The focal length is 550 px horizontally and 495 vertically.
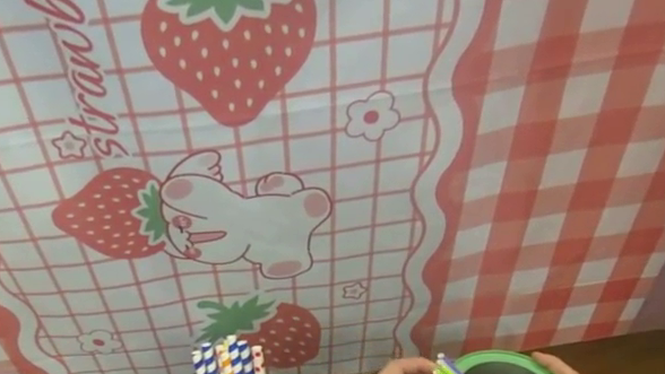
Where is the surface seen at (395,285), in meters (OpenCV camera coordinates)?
(0.067, 0.118, 0.604)

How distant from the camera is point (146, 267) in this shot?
1.707 feet

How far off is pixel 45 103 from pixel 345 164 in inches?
10.00

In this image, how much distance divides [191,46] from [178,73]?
23 millimetres

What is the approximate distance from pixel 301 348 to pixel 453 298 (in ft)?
0.61

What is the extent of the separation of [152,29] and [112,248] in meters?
0.23

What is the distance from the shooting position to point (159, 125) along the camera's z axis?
43.7 cm

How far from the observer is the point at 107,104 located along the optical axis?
422 millimetres

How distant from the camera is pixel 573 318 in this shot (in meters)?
0.72

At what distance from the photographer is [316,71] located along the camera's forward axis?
44.8 cm

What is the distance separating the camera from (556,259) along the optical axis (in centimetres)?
65.0

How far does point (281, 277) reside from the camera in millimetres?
561

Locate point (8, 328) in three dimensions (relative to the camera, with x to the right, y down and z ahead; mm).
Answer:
(-345, 163, 522)

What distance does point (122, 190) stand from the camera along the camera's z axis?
18.52 inches

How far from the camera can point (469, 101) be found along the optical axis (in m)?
0.50

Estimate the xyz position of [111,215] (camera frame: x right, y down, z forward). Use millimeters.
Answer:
(-202, 26, 479)
